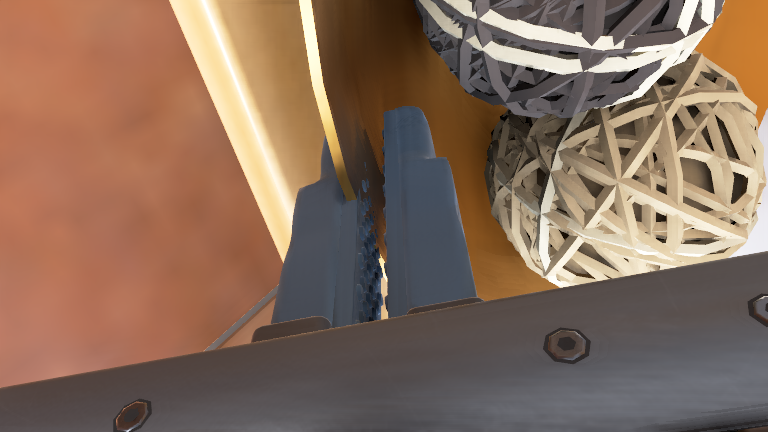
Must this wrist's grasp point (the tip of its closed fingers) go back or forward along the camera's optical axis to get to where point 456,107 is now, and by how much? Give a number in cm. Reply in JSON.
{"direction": "forward", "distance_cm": 3.6}

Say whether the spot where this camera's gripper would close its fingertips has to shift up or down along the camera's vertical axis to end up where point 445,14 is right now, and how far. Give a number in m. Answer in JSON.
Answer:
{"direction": "up", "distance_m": 0.028}

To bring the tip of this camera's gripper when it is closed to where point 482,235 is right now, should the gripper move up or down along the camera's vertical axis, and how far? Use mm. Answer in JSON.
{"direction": "down", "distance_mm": 26}

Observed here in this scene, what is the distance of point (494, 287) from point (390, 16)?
0.102 metres

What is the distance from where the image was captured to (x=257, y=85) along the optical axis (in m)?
0.164

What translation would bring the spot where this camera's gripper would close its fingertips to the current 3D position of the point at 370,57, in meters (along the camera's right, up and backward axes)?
(-0.003, 0.021, 0.009)

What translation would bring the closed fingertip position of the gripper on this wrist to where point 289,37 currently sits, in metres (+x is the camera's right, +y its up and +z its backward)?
(-0.028, 0.035, -0.018)

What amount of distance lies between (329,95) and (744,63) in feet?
0.888

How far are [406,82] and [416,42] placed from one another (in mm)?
13

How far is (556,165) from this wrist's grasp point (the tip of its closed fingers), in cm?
5.1

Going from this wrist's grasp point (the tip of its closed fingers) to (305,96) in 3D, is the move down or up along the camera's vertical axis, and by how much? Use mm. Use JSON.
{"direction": "up", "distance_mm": 19}

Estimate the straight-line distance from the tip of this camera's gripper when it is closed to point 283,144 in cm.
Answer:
4.0

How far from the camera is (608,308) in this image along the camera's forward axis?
2.41 inches

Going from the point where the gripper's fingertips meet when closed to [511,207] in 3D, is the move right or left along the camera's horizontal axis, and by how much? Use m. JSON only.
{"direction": "right", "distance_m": 0.042}

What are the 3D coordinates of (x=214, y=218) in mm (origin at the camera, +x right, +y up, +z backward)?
(-122, -2, -398)

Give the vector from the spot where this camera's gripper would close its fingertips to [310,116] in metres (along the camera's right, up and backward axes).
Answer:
(-0.024, 0.014, -0.032)

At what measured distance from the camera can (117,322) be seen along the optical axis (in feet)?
1.175

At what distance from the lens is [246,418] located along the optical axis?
6.1 cm

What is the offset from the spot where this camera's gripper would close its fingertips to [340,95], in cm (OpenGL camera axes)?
(-0.8, 0.6, 3.6)

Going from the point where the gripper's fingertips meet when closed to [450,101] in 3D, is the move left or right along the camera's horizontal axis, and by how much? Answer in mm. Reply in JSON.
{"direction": "right", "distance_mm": 23}
